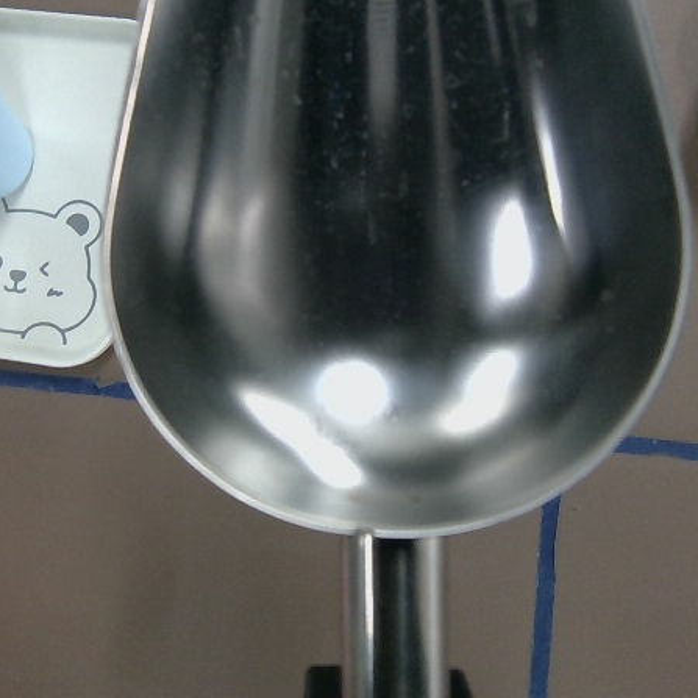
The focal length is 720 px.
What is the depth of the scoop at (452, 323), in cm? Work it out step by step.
Actual span ≈ 11.8 cm
Endpoints: (114, 323), (678, 323)
Apparent span = 678 - 114 = 564 px
Distance from the camera = focal length · actual span / apparent span = 720 · 11.8 / 564 = 15.1 cm
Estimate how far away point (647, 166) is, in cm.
15.7
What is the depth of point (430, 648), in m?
0.137
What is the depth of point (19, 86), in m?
0.461
